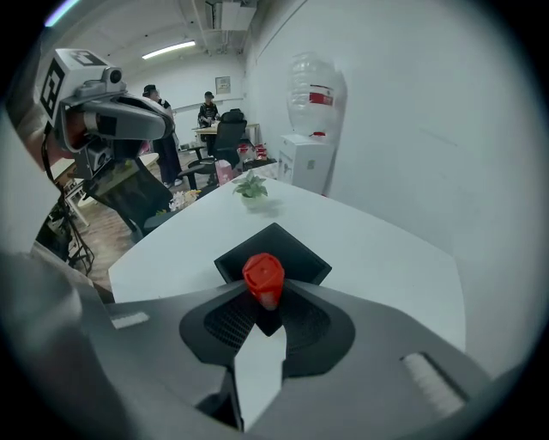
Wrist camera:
Prompt: distance from camera to the pen holder at (297,255)?
Response: around 154 millimeters

Prompt: What's the distance between the pen holder at (297,255) and point (181,159)?
Response: around 4380 millimeters

Prompt: Check which of point (279,121) and point (177,116) is farther from the camera.
Response: point (177,116)

Prompt: Depth estimate for point (295,204), please.
Response: around 391 millimeters

Prompt: Depth reading at point (359,263)?
Response: around 249 millimeters

Prompt: What's the additional depth of point (256,111) compared with point (164,194)?
Response: around 1413 millimeters

